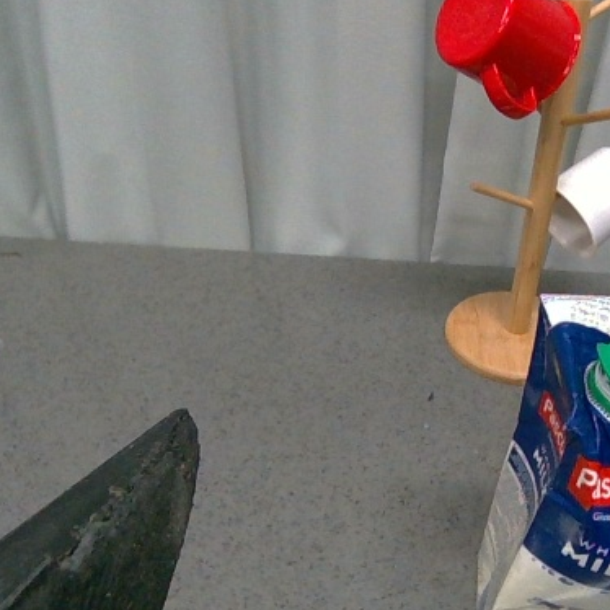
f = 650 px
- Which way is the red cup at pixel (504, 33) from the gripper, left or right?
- right
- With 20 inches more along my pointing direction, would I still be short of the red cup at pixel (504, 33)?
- no
